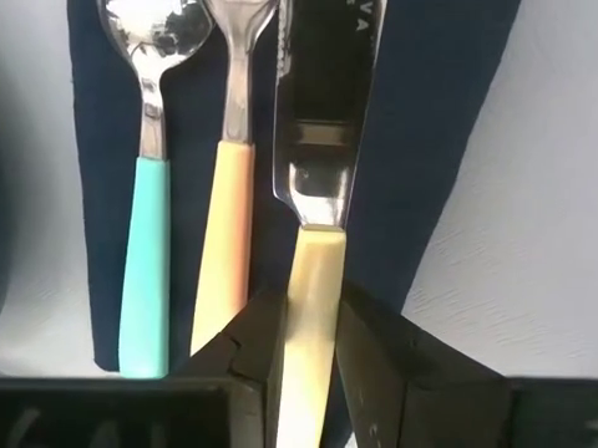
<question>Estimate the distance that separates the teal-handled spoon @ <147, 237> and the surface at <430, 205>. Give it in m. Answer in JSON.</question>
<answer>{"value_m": 0.090}</answer>
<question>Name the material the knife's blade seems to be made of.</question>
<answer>Shiny metal, likely steel</answer>
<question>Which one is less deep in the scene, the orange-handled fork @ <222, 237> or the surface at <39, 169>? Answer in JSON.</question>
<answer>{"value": "orange-handled fork @ <222, 237>"}</answer>
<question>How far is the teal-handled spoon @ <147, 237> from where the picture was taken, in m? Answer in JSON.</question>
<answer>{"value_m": 0.135}</answer>
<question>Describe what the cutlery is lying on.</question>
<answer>The cutlery is lying on a dark navy piece of what looks like cloth.</answer>
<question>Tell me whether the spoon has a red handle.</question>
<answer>No, the spoon's handle is teal.</answer>
